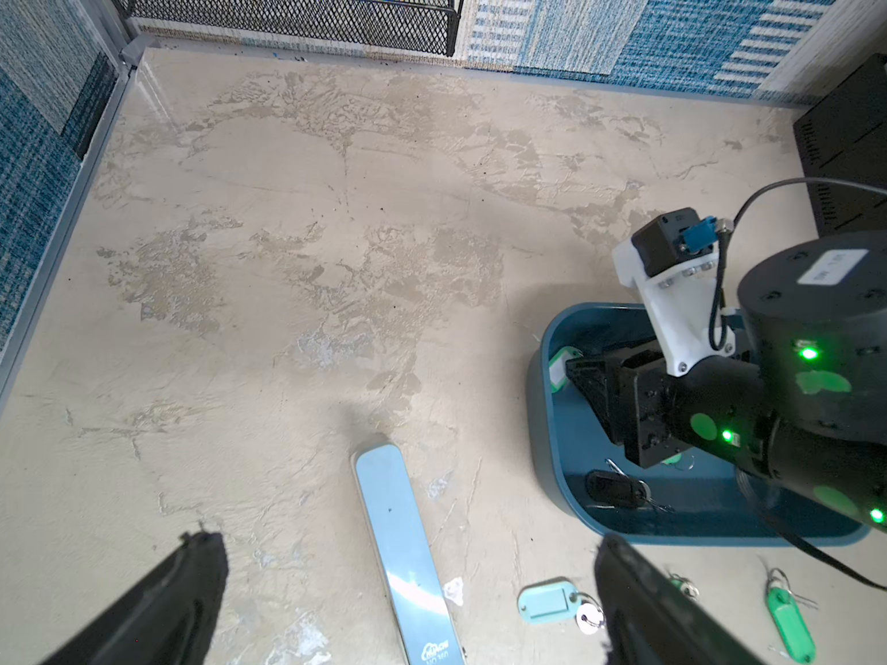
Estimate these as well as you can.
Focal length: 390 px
how much further forward from fingertips to the long pale blue case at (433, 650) Answer: Approx. 6.5 centimetres
What's the sideways correction so the jaws line up with the long pale blue case? Answer: Right by 1.4 centimetres
From the hand camera, give the long pale blue case's vertical offset from the gripper centerline. Answer: Down by 17.8 centimetres
